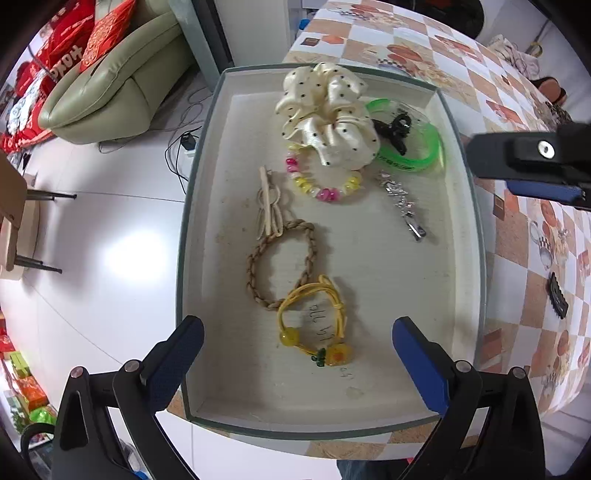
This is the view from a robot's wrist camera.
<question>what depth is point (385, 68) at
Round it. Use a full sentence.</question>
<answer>The estimated depth of point (385, 68) from the camera is 8 inches.</answer>
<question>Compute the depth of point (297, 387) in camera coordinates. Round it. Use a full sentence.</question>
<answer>The camera is separated from point (297, 387) by 6 inches.</answer>
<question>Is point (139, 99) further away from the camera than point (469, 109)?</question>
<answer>yes</answer>
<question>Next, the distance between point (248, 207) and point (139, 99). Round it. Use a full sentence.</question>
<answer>From point (248, 207) to point (139, 99) it is 32 inches.</answer>
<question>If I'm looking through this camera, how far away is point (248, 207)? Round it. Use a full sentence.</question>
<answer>Point (248, 207) sits 7 inches from the camera.</answer>
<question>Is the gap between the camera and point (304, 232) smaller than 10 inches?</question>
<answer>yes</answer>
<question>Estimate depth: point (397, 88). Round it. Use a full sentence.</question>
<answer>The photo places point (397, 88) at a depth of 7 inches.</answer>
